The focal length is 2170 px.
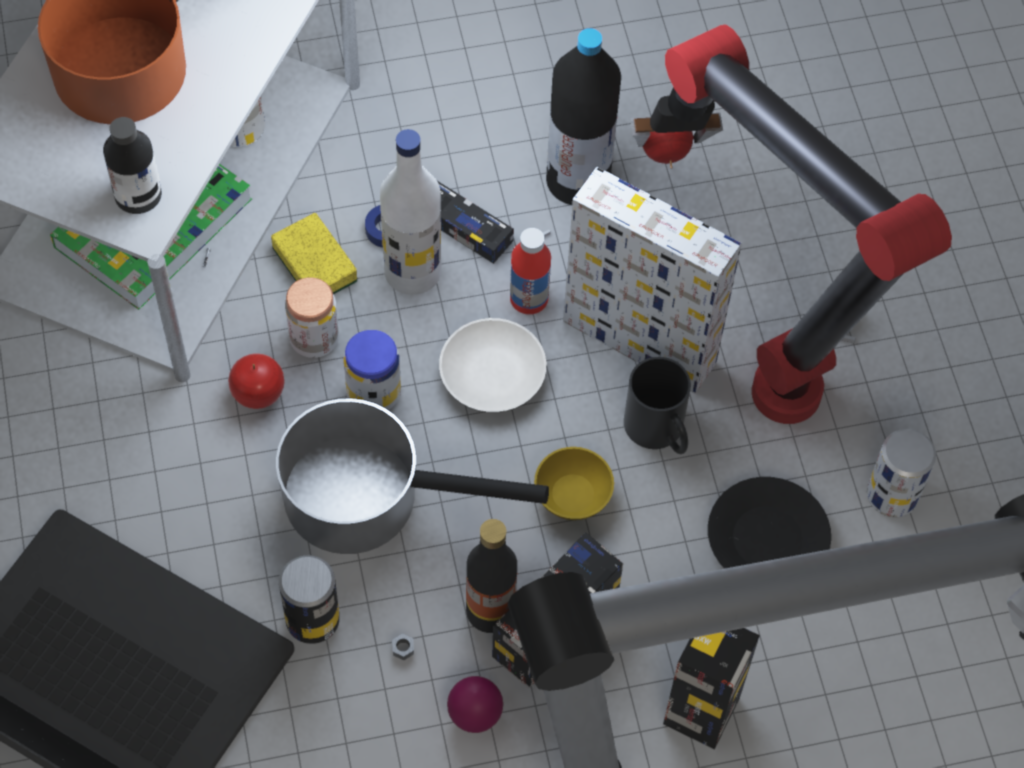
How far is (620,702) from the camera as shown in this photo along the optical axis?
260.8cm

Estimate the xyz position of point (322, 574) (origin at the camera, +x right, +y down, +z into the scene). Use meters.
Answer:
(-0.222, 0.223, 2.547)

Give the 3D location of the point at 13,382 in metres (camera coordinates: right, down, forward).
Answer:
(-0.642, -0.002, 2.800)

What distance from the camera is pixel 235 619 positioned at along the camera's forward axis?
2.636 metres

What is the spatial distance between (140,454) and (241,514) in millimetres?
156

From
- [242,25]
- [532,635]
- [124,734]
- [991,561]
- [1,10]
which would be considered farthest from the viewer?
[1,10]

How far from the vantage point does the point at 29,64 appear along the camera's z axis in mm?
2700

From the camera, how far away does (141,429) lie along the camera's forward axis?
2771mm

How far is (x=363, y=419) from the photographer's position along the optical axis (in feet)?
8.941

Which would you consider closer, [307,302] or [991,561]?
[991,561]

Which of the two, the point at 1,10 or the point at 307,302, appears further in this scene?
the point at 1,10

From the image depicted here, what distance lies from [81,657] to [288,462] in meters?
0.348

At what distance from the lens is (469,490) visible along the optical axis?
2.625 m

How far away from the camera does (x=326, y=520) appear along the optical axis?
8.565ft

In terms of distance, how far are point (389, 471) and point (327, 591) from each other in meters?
0.254

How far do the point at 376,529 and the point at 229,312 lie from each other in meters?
0.400

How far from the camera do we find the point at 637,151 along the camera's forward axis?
2994 mm
